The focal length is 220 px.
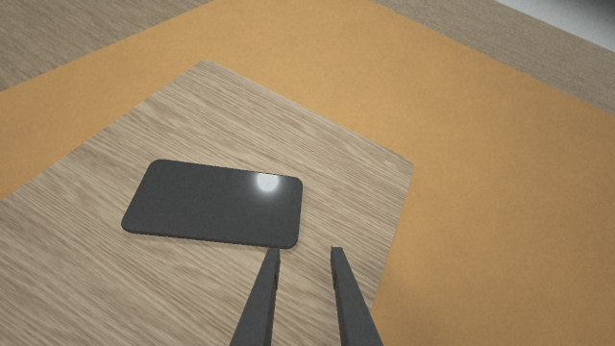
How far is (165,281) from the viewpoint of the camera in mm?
179

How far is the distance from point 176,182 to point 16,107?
0.20 metres

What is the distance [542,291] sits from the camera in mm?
225

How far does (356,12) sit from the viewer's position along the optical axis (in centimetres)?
45.0

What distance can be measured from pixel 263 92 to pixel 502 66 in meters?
0.47

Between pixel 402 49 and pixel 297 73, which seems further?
pixel 402 49

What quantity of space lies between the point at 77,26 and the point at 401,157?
2.42 meters

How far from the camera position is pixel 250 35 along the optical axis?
360 mm

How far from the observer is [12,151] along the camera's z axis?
0.21 m

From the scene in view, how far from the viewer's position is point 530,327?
207 millimetres

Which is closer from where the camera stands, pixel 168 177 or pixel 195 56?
pixel 168 177

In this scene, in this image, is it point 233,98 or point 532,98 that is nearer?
point 233,98

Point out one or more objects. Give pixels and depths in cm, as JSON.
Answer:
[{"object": "phone", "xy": [216, 205], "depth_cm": 20.7}]

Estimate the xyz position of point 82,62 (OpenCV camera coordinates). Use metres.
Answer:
(-0.280, -0.137, 0.279)

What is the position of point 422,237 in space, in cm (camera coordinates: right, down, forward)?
(12.0, 6.8, 23.4)

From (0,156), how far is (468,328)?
455mm

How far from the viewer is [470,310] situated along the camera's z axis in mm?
206

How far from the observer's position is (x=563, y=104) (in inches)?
15.82
